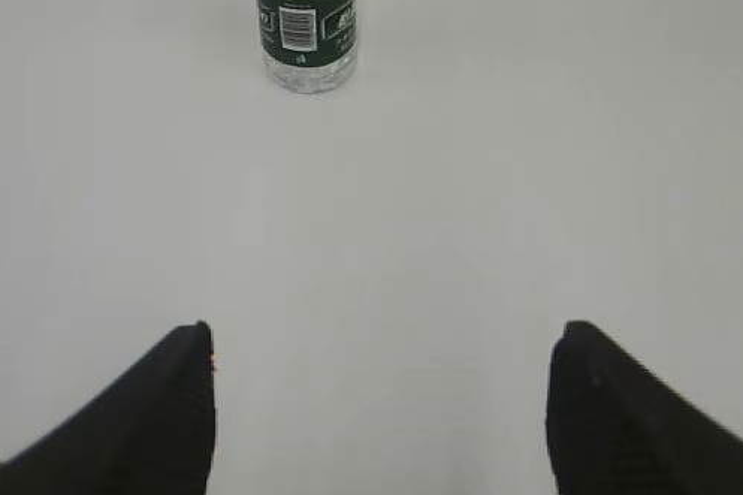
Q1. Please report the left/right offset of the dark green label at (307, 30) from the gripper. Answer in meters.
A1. 0.035 meters to the left

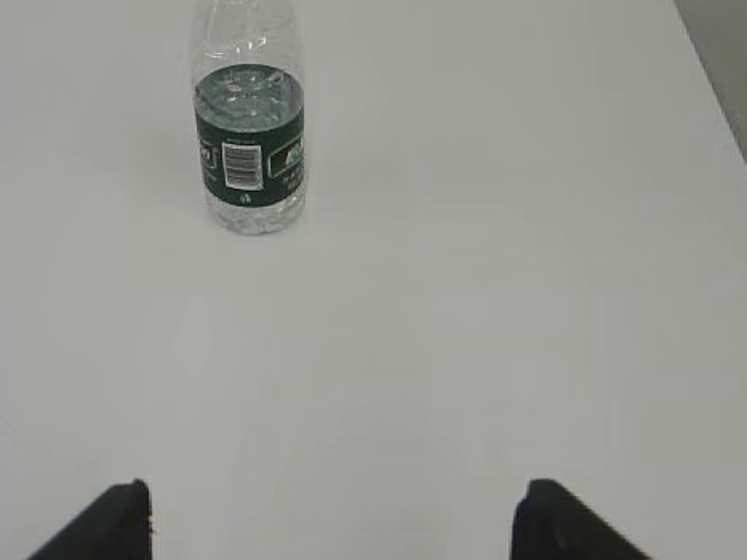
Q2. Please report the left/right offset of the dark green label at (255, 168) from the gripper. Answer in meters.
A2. 0.034 meters to the left

